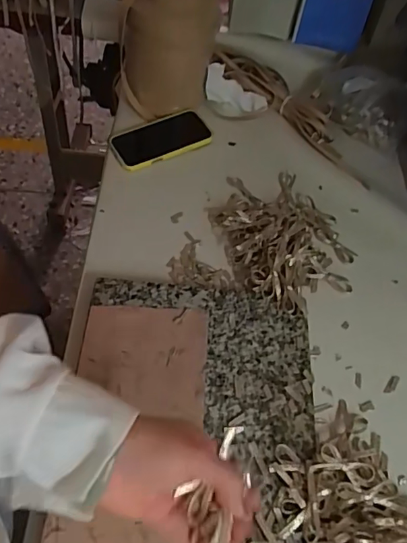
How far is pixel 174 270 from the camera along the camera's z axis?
0.72m

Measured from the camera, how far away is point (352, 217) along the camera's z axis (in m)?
0.79

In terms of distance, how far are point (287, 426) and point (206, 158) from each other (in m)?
0.45

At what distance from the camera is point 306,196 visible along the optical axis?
0.80 meters

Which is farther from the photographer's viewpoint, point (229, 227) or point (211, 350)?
point (229, 227)

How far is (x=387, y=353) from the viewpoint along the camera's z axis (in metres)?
0.67

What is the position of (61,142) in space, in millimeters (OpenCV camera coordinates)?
(-414, -375, 1452)

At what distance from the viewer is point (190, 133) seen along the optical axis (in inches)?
34.12

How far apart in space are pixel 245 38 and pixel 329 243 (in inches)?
17.17

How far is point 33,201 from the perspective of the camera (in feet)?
5.60

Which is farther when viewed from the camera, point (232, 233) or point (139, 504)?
point (232, 233)

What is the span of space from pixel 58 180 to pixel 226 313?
3.773ft

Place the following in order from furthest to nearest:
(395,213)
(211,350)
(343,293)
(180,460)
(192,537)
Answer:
(395,213) → (343,293) → (211,350) → (192,537) → (180,460)

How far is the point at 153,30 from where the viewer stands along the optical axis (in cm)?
79.7

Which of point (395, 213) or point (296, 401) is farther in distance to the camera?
point (395, 213)

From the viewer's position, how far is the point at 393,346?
0.68 meters

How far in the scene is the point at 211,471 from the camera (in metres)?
0.35

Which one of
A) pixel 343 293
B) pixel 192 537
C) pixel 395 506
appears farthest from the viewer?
pixel 343 293

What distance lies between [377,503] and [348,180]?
48.5 centimetres

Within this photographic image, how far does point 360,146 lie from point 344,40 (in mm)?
209

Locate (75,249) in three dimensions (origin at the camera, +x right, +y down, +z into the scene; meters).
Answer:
(-0.414, -0.071, 1.630)

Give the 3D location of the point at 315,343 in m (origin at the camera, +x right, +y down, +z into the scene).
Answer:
(0.145, 0.092, 0.672)

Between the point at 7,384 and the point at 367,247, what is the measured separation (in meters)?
0.58
